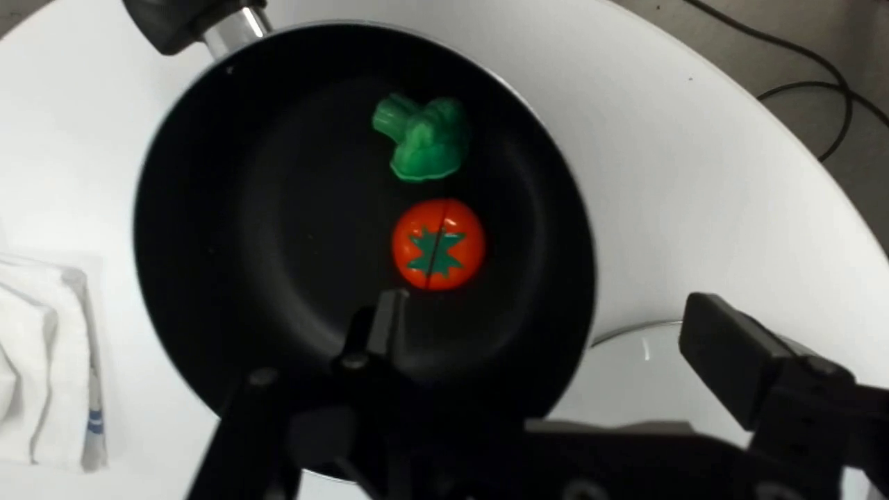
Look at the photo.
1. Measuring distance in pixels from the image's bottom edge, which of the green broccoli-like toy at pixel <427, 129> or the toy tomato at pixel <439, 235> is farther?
The green broccoli-like toy.
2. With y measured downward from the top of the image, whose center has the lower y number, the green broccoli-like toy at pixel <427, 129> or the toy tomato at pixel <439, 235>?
The green broccoli-like toy.
